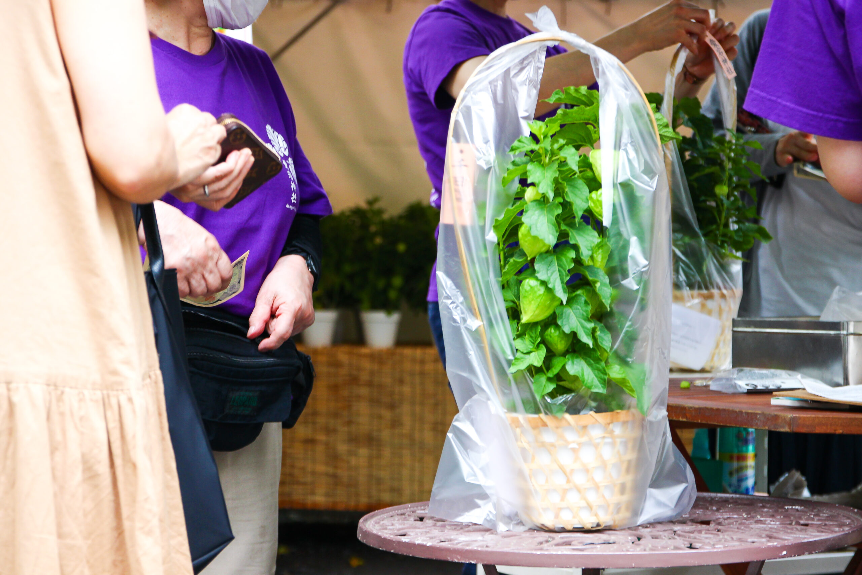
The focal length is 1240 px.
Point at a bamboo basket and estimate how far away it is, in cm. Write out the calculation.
Pixel: (565, 444)
Edge pixels: (479, 64), (596, 526)
Size in pixels = sqrt((596 - 479)^2 + (526 - 64)^2) = 477 px
Physical size ≈ 56.9 cm
Depth = focal length * physical size / size in pixels = 1240 * 56.9 / 477 = 147.9 cm
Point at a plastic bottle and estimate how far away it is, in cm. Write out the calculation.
Pixel: (737, 459)
Edge pixels: (734, 427), (739, 493)
Size in pixels = sqrt((739 - 734)^2 + (493 - 427)^2) = 66 px
Physical size ≈ 13.2 cm
Depth = focal length * physical size / size in pixels = 1240 * 13.2 / 66 = 248.0 cm
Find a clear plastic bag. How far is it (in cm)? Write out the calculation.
Pixel: (476, 326)
Edge pixels: (541, 11), (563, 529)
Size in pixels = sqrt((563 - 541)^2 + (529 - 11)^2) = 518 px
Physical size ≈ 63.5 cm
Depth = focal length * physical size / size in pixels = 1240 * 63.5 / 518 = 152.0 cm
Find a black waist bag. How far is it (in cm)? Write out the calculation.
Pixel: (241, 378)
Edge pixels: (183, 304), (283, 426)
Size in pixels = sqrt((283 - 183)^2 + (426 - 304)^2) = 158 px
Physical size ≈ 21.4 cm
Depth = focal length * physical size / size in pixels = 1240 * 21.4 / 158 = 167.9 cm
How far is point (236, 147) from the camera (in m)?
1.441
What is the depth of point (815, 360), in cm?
180.3
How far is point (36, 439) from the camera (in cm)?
122.1
